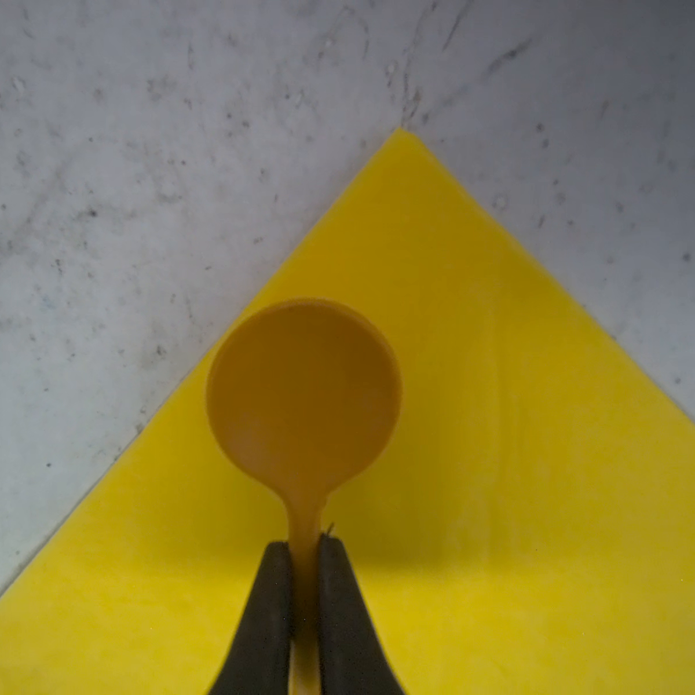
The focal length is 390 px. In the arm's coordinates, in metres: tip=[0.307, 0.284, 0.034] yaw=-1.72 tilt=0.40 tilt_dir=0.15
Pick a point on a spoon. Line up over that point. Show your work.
Spoon: pixel (302, 384)
Where the gripper would land: (302, 524)
Gap right in the picture ≈ 0.003 m
Gap up in the picture ≈ 0.042 m
Picture right, in the arm's axes = (cos(yaw), sin(yaw)) = (cos(-1.72), sin(-1.72)) = (-0.149, -0.989)
Picture up, in the arm's axes = (-sin(yaw), cos(yaw)) = (0.989, -0.149)
Move = gap right × picture right + gap up × picture up = 0.003 × (-0.149, -0.989) + 0.042 × (0.989, -0.149) = (0.041, -0.009) m
New position = tip + move = (0.307, 0.284) + (0.041, -0.009) = (0.348, 0.275) m
Length of the move = √(0.041² + (-0.009)²) = 0.042 m
Lined up before the move (within 0.02 m)? 0.042 ≥ 0.02, so no
